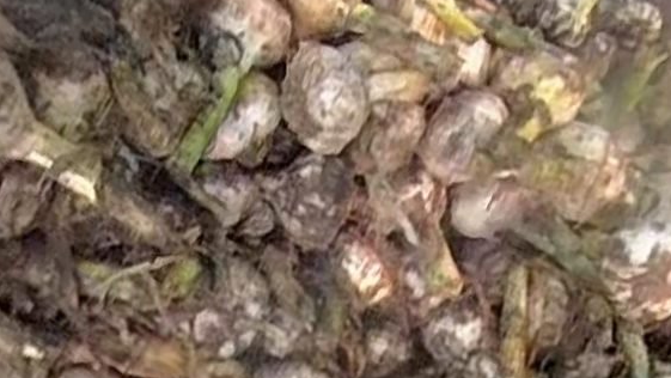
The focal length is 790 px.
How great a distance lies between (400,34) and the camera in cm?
43.7

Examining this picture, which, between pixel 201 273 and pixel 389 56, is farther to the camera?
pixel 389 56

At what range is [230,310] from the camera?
426mm

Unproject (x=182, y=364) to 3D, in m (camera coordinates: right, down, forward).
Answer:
(-0.081, 0.093, 0.417)

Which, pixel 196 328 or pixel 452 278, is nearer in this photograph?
pixel 196 328

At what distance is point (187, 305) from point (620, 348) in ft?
1.002

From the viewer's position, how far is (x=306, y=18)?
45.0 cm

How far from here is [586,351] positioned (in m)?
0.544

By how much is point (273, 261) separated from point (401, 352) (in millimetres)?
131

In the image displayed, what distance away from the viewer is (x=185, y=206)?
1.354 feet

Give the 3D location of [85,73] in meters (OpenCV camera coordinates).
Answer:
(-0.102, -0.047, 0.320)

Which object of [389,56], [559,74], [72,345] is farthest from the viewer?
[559,74]

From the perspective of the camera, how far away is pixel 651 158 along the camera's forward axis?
599 millimetres

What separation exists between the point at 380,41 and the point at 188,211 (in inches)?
5.61

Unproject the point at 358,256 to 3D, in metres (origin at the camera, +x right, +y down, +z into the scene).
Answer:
(0.014, 0.041, 0.475)

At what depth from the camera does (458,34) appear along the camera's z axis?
1.583 ft

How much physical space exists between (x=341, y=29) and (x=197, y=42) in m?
0.083

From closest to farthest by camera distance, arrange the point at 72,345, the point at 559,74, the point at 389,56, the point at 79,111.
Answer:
1. the point at 79,111
2. the point at 72,345
3. the point at 389,56
4. the point at 559,74

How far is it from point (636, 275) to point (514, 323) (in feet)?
0.257

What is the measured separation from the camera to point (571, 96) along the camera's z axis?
501 mm

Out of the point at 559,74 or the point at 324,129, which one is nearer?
the point at 324,129

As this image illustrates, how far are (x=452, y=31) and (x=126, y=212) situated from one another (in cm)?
26.3

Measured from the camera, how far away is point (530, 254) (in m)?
0.546
